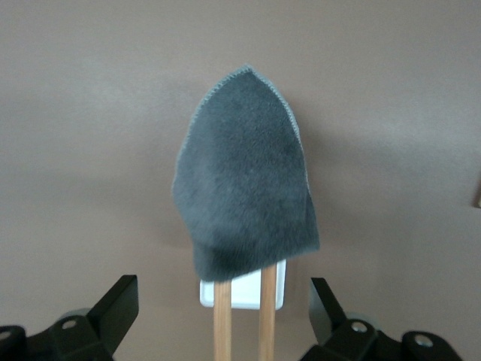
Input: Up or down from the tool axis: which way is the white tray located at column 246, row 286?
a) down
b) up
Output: a
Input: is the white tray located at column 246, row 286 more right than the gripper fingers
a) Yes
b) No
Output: a
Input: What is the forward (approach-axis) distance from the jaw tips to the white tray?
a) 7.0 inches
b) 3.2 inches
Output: a
